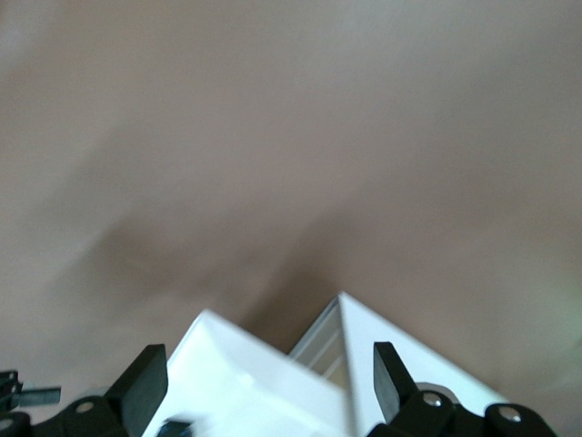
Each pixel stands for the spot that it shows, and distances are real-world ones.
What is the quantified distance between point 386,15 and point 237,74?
0.680 feet

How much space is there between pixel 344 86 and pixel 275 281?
0.311m

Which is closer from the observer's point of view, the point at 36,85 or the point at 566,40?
the point at 566,40

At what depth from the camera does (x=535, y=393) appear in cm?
60.2

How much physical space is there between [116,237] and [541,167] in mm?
646

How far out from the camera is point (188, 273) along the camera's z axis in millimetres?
575

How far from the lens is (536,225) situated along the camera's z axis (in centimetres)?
51.3

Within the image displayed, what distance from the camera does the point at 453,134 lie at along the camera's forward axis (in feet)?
1.585

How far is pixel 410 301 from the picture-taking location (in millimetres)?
563

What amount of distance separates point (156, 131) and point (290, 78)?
8.19 inches

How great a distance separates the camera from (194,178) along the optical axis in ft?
1.733

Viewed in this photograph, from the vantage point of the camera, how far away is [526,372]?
23.25 inches

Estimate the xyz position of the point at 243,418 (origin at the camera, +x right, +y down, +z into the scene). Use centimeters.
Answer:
(-5.3, 21.0, 36.9)

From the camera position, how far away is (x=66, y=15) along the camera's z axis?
1.553ft

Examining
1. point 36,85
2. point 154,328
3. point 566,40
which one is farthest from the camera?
point 154,328

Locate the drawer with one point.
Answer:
(245, 381)

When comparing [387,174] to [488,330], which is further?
[488,330]

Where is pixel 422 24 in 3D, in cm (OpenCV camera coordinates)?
(16.5, -25.1, 44.7)
